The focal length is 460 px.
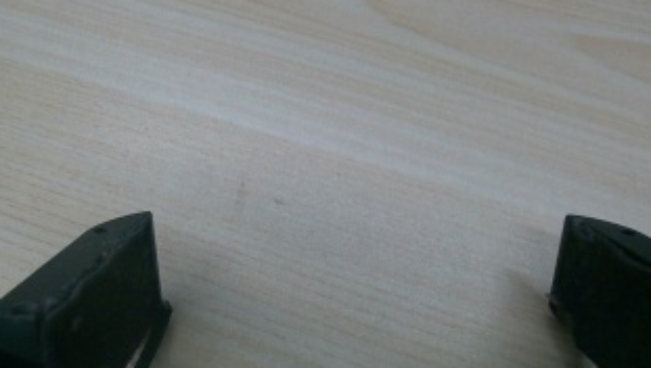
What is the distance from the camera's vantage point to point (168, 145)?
0.395ft

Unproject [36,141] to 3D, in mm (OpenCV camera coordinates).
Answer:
(-78, -11, 120)

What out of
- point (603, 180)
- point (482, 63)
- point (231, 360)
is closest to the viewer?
point (231, 360)

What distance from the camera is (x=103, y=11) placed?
0.483 ft

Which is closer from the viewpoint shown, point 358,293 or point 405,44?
point 358,293

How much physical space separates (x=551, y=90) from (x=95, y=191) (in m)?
0.13

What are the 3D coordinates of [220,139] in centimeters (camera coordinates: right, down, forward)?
(-2.8, -1.2, 12.2)

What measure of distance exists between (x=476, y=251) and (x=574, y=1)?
10.1cm

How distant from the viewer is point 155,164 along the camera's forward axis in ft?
0.39

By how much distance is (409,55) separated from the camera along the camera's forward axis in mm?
139

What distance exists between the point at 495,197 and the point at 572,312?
3.5 cm

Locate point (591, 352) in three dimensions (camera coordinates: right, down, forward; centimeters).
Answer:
(4.7, 3.0, 8.0)

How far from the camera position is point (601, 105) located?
131 millimetres

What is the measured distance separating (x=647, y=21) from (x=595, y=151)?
60 mm

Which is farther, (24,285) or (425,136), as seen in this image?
(425,136)

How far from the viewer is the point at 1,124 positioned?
0.12 m

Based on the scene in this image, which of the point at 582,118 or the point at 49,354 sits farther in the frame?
the point at 582,118

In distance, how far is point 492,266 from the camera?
105 millimetres

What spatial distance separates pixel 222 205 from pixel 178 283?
21mm

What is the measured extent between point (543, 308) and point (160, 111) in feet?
0.36

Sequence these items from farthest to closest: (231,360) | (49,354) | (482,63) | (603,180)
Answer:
(482,63), (603,180), (231,360), (49,354)

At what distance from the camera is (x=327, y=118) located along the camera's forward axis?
0.415 feet

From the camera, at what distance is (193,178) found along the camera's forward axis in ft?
0.38
